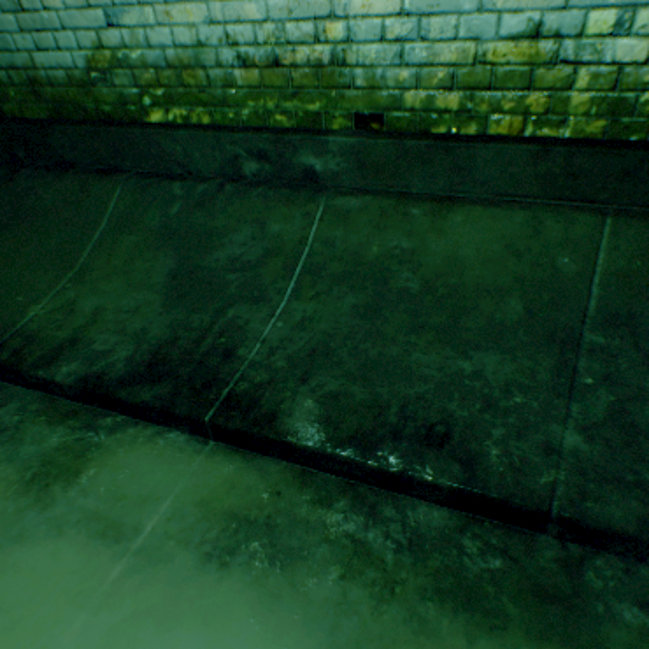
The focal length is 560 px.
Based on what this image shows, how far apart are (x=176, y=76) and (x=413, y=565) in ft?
8.69

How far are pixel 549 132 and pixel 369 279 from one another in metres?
0.96

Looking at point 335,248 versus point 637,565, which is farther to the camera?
point 335,248

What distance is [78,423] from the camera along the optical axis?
2335 mm

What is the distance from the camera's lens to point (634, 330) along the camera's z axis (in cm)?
215

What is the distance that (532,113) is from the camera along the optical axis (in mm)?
2491

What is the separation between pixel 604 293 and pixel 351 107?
4.64 ft

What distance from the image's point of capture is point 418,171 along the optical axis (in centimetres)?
270

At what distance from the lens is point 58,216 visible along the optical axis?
10.9 ft

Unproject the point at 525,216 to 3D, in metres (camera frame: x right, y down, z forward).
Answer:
(0.85, -0.44, 2.50)

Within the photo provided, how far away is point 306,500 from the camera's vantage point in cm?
192

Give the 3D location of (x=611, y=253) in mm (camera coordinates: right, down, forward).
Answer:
(1137, -268, 2327)

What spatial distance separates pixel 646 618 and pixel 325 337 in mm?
1467

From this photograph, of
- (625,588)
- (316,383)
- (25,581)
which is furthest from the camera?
(316,383)

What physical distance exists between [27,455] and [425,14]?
2414mm

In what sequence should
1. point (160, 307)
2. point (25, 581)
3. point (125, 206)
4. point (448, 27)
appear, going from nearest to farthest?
point (25, 581), point (448, 27), point (160, 307), point (125, 206)

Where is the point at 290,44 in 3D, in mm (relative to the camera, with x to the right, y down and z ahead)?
(-165, -1258, 2723)

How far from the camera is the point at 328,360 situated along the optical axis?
7.54 feet

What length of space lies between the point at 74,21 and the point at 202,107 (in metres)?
0.80

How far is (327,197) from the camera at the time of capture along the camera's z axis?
283 cm

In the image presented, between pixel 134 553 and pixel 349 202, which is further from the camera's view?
pixel 349 202

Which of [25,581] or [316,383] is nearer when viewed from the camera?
[25,581]

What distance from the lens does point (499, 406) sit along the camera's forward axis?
79.6 inches
